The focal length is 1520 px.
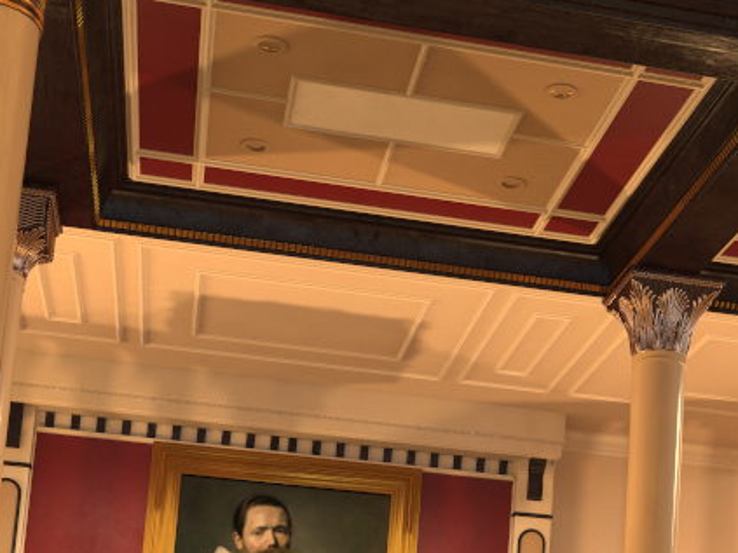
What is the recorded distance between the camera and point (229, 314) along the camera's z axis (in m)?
12.8

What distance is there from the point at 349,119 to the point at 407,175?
755mm

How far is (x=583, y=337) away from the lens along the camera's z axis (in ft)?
41.5

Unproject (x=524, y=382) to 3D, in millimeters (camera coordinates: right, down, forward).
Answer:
(1409, 943, 13881)

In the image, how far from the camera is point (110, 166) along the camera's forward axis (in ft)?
32.7

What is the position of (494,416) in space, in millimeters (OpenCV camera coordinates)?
(1198, 1300, 14526)

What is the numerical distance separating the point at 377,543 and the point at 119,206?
5212mm

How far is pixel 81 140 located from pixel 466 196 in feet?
8.01

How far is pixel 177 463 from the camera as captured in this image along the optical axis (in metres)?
14.3

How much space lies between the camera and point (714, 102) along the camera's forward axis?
28.1ft

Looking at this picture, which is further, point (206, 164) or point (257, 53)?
point (206, 164)

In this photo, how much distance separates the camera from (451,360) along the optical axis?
13.4m

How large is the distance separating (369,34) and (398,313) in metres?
4.43

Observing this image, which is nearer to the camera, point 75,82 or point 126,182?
point 75,82

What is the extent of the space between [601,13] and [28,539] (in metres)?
8.49

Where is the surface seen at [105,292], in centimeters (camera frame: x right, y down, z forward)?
(-208, 16, 1257)

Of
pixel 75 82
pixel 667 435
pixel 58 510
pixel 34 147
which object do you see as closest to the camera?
pixel 75 82

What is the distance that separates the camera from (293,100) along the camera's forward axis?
9104 millimetres

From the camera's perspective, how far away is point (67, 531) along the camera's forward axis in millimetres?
13987

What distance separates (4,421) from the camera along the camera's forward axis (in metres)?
9.40

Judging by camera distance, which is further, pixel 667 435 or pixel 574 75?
pixel 667 435

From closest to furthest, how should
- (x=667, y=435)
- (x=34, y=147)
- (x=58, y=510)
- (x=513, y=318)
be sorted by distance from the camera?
(x=34, y=147) < (x=667, y=435) < (x=513, y=318) < (x=58, y=510)

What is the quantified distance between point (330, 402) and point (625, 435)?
3.08m
